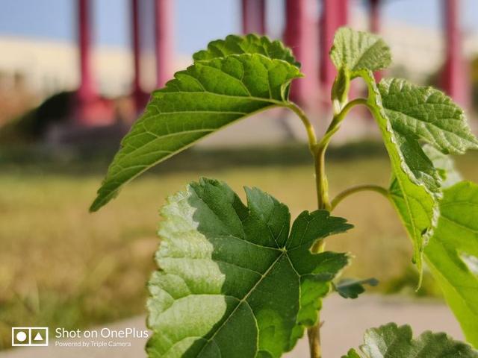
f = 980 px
Query: Looking at this photo, what's the depth of the green leaf at (196, 112)? No need to be exact.
Result: 12 inches.
